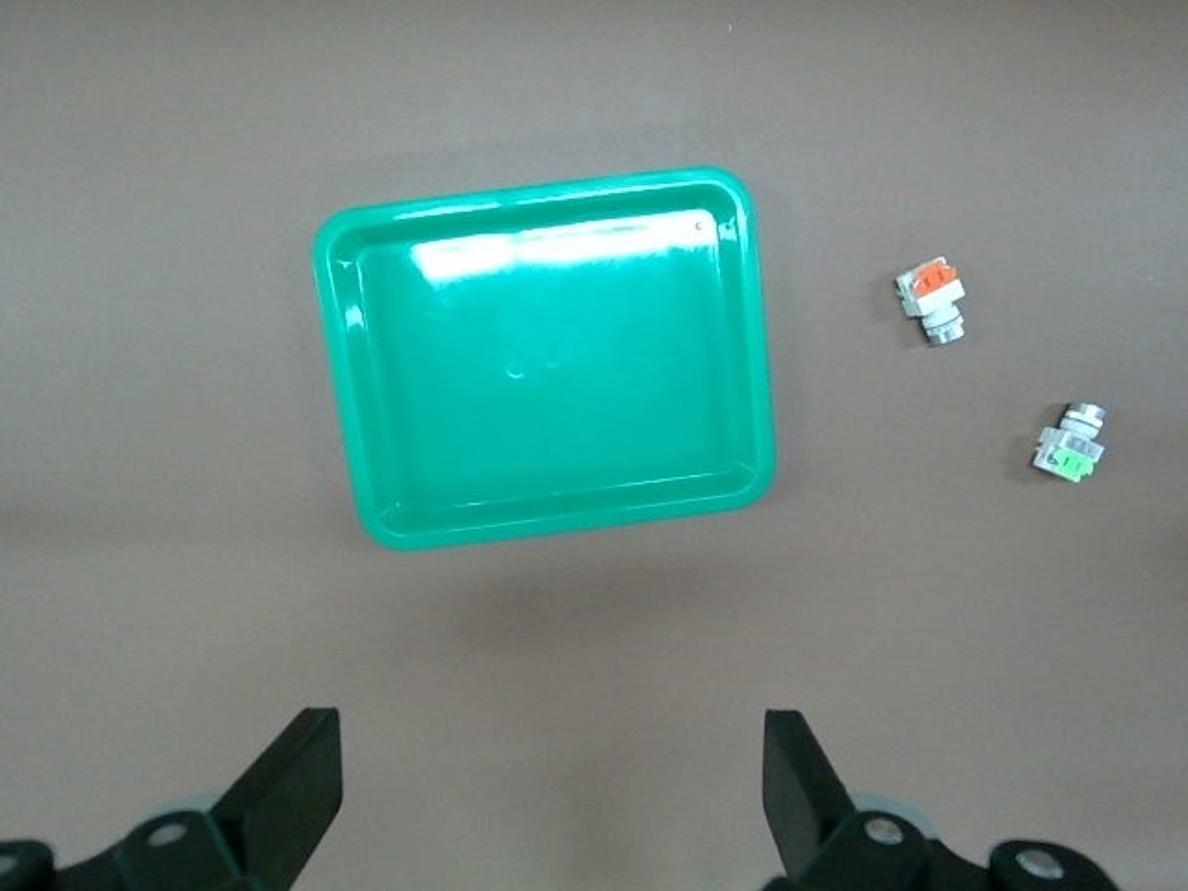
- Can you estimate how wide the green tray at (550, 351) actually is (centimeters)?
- About 33.1 cm
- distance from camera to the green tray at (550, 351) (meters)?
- About 0.578 m
